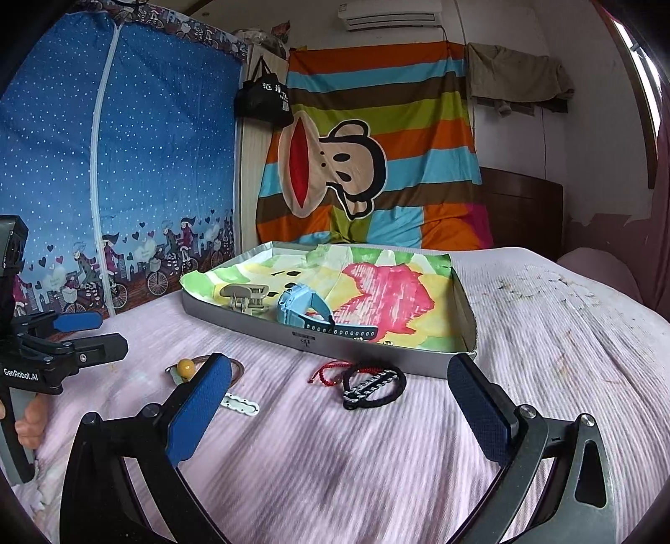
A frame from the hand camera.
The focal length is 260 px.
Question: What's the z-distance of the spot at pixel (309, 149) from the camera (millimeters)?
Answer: 1374 millimeters

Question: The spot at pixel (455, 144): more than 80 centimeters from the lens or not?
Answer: yes

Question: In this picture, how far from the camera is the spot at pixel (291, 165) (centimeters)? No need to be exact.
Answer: 138 centimeters

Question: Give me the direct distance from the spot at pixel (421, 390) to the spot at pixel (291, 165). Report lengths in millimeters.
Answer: 1455 millimeters

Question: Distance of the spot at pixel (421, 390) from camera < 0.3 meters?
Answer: yes

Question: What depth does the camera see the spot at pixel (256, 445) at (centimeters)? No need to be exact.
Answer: 15 centimeters

